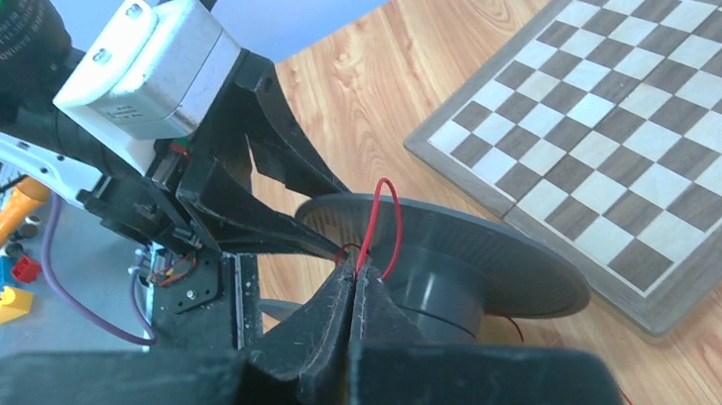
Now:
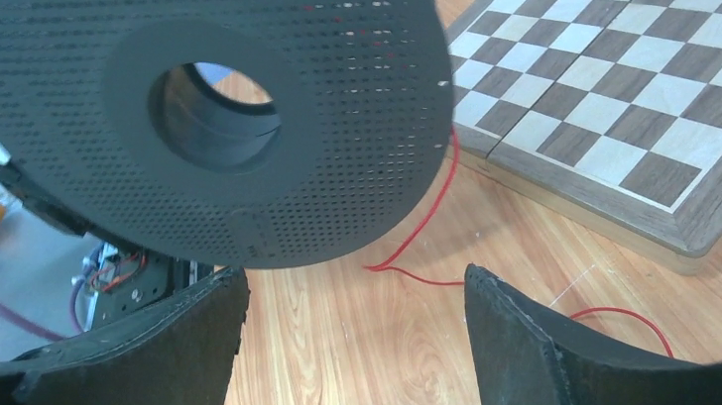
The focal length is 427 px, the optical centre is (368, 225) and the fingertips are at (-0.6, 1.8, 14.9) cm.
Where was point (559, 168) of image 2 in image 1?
[561, 241]
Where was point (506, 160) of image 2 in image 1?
[518, 225]
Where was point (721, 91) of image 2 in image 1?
[702, 191]
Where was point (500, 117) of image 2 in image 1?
[517, 180]
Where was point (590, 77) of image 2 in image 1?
[598, 155]
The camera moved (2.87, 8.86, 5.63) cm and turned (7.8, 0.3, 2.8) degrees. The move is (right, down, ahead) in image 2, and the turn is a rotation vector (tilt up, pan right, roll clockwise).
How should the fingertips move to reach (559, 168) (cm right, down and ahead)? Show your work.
Same point in image 1: (561, 241)
Lens distortion: small
With the camera's turn undone = (561, 241) rotated by (-7.8, -0.3, -2.8) degrees = (563, 290)
Disparity in y = 290 − 168 = 122 px
Pixels from centre = 290 − 225 = 65 px
Depth = (focal length × move down − pixels from centre × move ahead) / disparity = (427 × 8.86 − 65 × 5.63) / 122 = (3783.22 − 365.95) / 122 = 3417.27 / 122 = 28.0 cm
Right of the camera = (x − centre x) × depth / focal length = (559 − 368) × 28.0 / 427 = 12.5 cm
Down from the camera = (y − centre y) × depth / focal length = (168 − 225) × 28.0 / 427 = -3.7 cm
Offset = (right, down, depth) − fingertips = (12.5, -3.7, 28.0) − (-0.6, 1.8, 14.9) = (13.1, -5.5, 13.1) cm
Between the fingers? no
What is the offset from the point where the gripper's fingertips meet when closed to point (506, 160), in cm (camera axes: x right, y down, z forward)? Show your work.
Same point in image 1: (518, 225)
Lens distortion: small
With the camera's turn undone = (518, 225) rotated by (-7.8, -0.3, -2.8) degrees = (518, 276)
Disparity in y = 276 − 160 = 116 px
Pixels from centre = 276 − 225 = 51 px
Depth = (focal length × move down − pixels from centre × move ahead) / disparity = (427 × 8.86 − 51 × 5.63) / 116 = (3783.22 − 287.13) / 116 = 3496.09 / 116 = 30.1 cm
Right of the camera = (x − centre x) × depth / focal length = (506 − 368) × 30.1 / 427 = 9.7 cm
Down from the camera = (y − centre y) × depth / focal length = (160 − 225) × 30.1 / 427 = -4.6 cm
Offset = (right, down, depth) − fingertips = (9.7, -4.6, 30.1) − (-0.6, 1.8, 14.9) = (10.3, -6.4, 15.2) cm
Between the fingers? no
